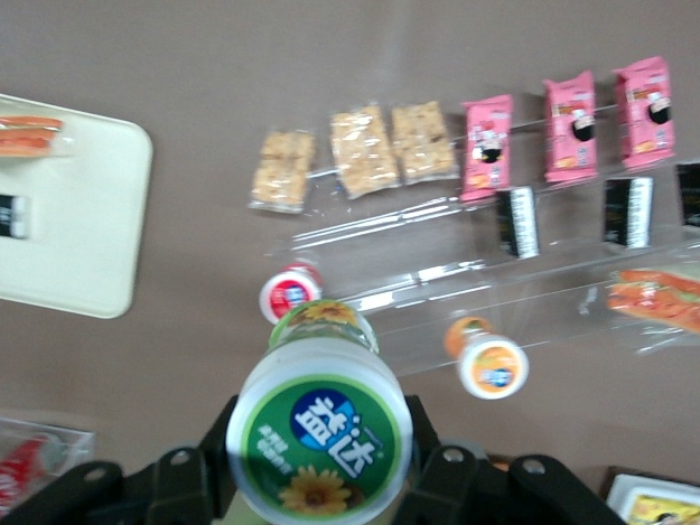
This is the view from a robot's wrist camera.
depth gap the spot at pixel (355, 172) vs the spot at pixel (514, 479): 437 mm.
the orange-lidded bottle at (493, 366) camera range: 371 mm.
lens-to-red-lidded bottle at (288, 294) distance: 425 mm.
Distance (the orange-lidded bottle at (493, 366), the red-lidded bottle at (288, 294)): 201 mm.
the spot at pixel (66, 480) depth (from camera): 98 mm.
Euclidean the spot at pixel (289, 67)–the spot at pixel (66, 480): 546 mm.
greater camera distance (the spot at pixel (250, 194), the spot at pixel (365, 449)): The spot at pixel (250, 194).
